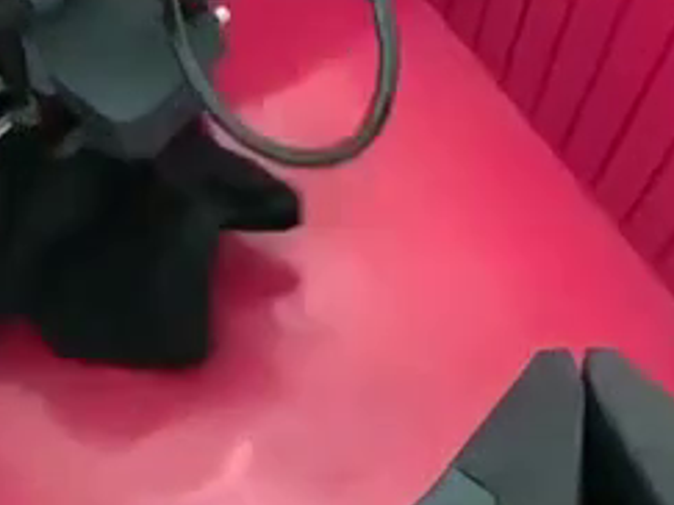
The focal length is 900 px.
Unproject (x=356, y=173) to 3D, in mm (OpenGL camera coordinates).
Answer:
(14, 48, -552)

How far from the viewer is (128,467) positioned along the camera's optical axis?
46.3 cm

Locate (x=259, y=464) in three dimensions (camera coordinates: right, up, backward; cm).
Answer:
(-3.7, -10.6, -46.6)

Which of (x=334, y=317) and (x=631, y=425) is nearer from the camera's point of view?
(x=631, y=425)

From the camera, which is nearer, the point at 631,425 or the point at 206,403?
the point at 631,425

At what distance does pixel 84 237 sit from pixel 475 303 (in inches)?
8.27

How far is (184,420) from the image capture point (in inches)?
18.73

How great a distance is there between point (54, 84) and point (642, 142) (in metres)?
0.295

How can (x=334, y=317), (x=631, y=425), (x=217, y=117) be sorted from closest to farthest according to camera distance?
(x=631, y=425) → (x=217, y=117) → (x=334, y=317)

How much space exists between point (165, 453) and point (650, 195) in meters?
0.292

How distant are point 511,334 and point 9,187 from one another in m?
0.266

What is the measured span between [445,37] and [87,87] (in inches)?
12.32

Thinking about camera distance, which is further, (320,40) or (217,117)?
(320,40)

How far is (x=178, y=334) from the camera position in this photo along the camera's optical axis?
47.2 centimetres

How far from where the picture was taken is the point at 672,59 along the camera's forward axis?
42.6cm

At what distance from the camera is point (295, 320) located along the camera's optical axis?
19.86 inches

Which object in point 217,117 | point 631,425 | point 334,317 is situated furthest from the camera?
point 334,317

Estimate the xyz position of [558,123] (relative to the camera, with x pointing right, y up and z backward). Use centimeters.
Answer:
(13.7, 7.9, -54.1)

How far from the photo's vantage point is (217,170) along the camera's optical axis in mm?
488

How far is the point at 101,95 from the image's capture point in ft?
1.165

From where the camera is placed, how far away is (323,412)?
0.481 m

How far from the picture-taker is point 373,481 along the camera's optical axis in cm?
46.3

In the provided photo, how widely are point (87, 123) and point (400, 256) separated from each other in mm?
212
